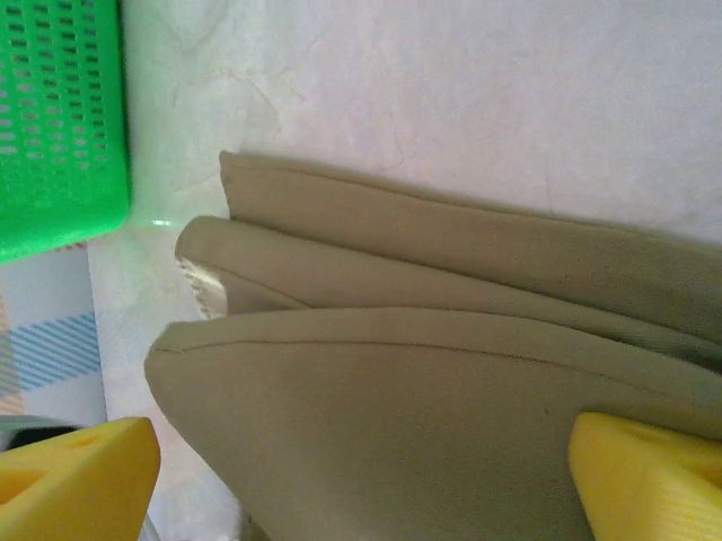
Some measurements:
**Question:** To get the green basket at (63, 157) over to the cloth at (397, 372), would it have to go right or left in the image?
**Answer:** right

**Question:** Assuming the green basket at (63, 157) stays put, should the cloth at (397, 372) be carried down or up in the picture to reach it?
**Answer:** up

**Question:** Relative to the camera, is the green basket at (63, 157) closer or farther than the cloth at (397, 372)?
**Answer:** farther

